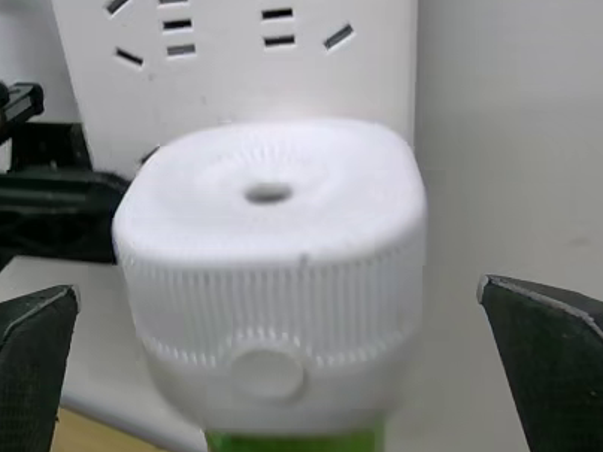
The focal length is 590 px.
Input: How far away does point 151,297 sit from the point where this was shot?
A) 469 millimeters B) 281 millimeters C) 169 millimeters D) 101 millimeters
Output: D
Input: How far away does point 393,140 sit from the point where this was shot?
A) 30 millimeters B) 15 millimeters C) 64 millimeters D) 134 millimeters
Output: D
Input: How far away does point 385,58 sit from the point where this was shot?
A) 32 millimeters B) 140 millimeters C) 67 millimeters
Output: B
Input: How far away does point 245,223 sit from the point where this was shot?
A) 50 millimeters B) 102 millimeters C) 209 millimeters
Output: B
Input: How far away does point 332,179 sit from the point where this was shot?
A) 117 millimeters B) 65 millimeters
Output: A
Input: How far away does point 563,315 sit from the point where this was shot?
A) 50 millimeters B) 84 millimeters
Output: B
